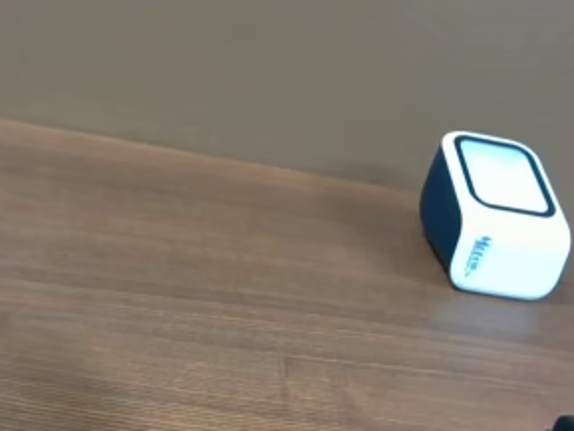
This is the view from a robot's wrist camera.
For a two-finger grasp, how wide is the white cube? No need to be exact. Use a full sentence. -> The real-world width of the white cube is close to 113 mm.
Range to the white cube? No need to be exact. Use a full sentence. -> The distance between the lens and the white cube is 476 mm.
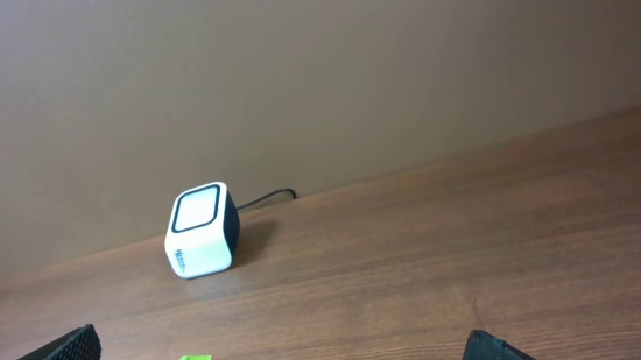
Range to the white cube? No need to be exact. Use a full sentence. -> The distance between the lens and the white cube is 503 mm.
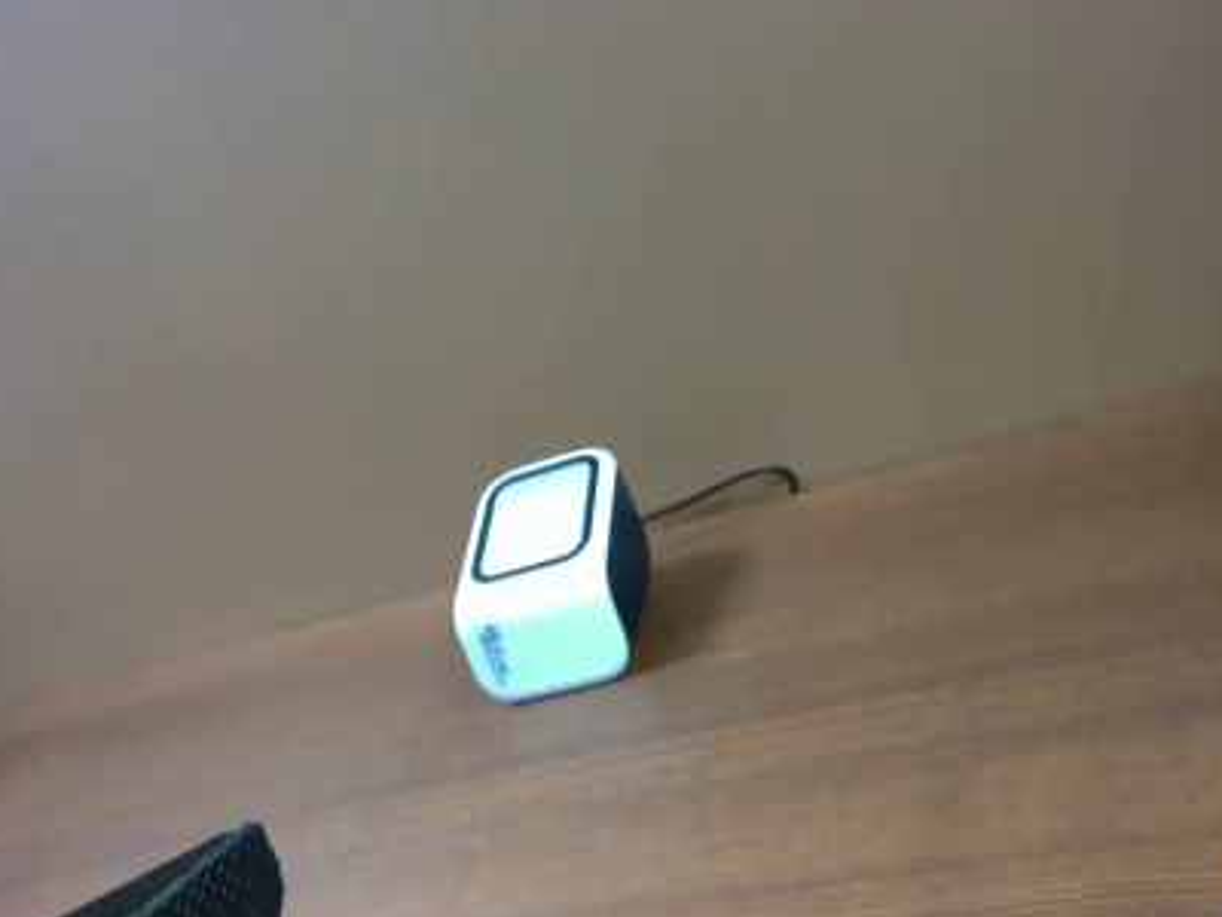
Range to the white cube? No need to be exact. Use a full sentence. -> The distance between the lens and the white cube is 501 mm.
